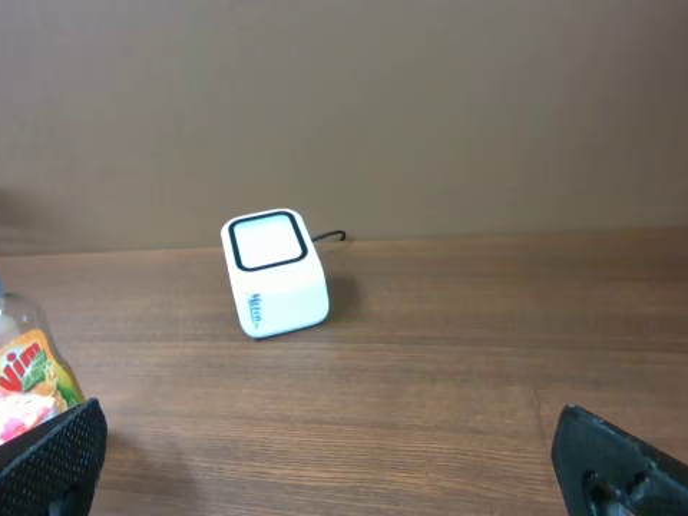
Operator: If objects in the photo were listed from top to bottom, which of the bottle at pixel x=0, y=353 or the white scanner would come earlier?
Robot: The white scanner
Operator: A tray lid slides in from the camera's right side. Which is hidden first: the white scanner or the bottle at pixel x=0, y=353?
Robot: The white scanner
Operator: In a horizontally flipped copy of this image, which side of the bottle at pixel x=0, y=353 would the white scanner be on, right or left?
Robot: Left
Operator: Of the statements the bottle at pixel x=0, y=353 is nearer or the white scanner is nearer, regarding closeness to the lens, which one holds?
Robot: The bottle is nearer
